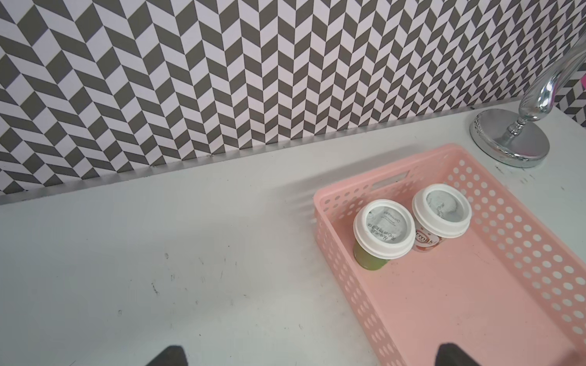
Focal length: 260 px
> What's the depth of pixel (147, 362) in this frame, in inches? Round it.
11 inches
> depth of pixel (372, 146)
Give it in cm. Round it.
52 centimetres
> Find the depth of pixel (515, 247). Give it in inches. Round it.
14 inches
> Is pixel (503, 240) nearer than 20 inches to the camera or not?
yes
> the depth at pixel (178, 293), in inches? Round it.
13 inches
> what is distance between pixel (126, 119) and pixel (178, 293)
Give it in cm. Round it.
25 centimetres
